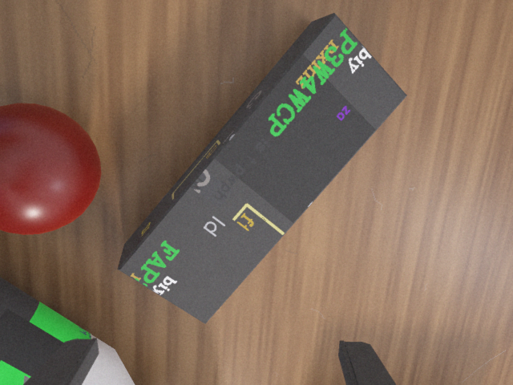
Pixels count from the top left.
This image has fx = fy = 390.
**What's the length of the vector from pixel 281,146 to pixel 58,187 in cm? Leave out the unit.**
7

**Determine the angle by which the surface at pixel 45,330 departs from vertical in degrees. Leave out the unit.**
10

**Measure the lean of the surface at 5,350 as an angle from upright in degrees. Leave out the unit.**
38

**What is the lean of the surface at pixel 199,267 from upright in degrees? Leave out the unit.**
90

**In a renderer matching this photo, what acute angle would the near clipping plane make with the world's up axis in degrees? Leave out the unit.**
70

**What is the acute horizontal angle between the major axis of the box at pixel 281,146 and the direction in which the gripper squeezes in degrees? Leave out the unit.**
49

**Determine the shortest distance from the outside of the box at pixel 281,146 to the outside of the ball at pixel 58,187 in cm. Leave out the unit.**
2

